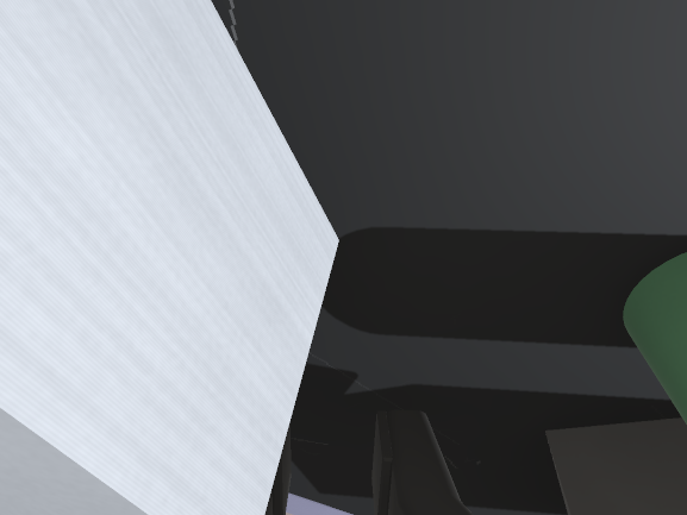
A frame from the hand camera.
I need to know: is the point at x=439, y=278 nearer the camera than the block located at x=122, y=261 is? no
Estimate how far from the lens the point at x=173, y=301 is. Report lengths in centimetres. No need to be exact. 4
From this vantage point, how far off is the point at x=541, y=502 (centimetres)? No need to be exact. 13
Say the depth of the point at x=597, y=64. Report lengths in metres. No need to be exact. 0.06
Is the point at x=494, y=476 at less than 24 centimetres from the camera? yes
